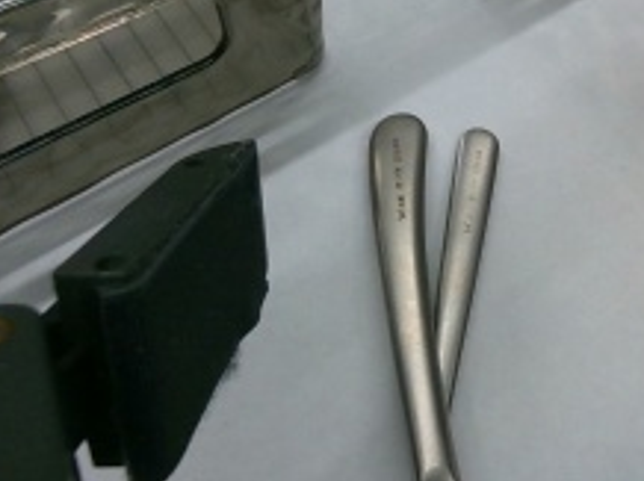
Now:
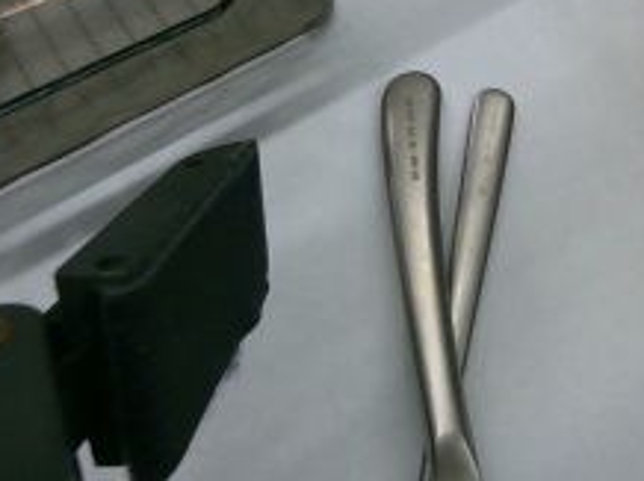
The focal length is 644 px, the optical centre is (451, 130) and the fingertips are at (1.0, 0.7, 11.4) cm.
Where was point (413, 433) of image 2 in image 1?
[401, 467]
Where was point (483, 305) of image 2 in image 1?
[468, 340]
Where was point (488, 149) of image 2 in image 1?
[473, 187]
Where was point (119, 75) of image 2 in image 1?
[116, 122]
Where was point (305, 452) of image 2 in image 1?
out of view
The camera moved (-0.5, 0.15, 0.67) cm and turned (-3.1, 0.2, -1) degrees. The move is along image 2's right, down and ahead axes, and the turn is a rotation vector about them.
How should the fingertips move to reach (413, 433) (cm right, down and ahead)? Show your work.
Same point in image 1: (401, 467)
Lens distortion: small
With the camera's turn undone = (401, 467) rotated by (3.1, -0.2, 1) degrees = (395, 423)
Parallax in x = 395 − 413 = -18 px
Pixels from centre = 395 − 451 = -56 px
Depth = (focal length × move right − pixels from centre × move ahead) / parallax = (644 × (-0.5) − (-56) × 0.67) / (-18) = (-322 − (-37.52)) / (-18) = -284.48 / (-18) = 15.8 cm
Right of the camera = (x − centre x) × depth / focal length = (413 − 451) × 15.8 / 644 = -0.9 cm
Down from the camera = (y − centre y) × depth / focal length = (433 − 130) × 15.8 / 644 = 7.4 cm
Offset = (right, down, depth) − fingertips = (-0.9, 7.4, 15.8) − (1.0, 0.7, 11.4) = (-1.9, 6.7, 4.4) cm
Would closing now pinch that exact spot? no
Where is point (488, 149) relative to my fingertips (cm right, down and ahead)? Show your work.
Same point in image 1: (473, 187)
Lens distortion: small
With the camera's turn undone = (473, 187) rotated by (3.1, -0.2, 1) degrees = (470, 152)
Parallax in x = 470 − 488 = -18 px
Pixels from centre = 470 − 451 = 19 px
Depth = (focal length × move right − pixels from centre × move ahead) / parallax = (644 × (-0.5) − 19 × 0.67) / (-18) = (-322 − 12.73) / (-18) = -334.73 / (-18) = 18.6 cm
Right of the camera = (x − centre x) × depth / focal length = (488 − 451) × 18.6 / 644 = 1.1 cm
Down from the camera = (y − centre y) × depth / focal length = (149 − 130) × 18.6 / 644 = 0.5 cm
Offset = (right, down, depth) − fingertips = (1.1, 0.5, 18.6) − (1.0, 0.7, 11.4) = (0.1, -0.2, 7.2) cm
Would closing now pinch that exact spot? no
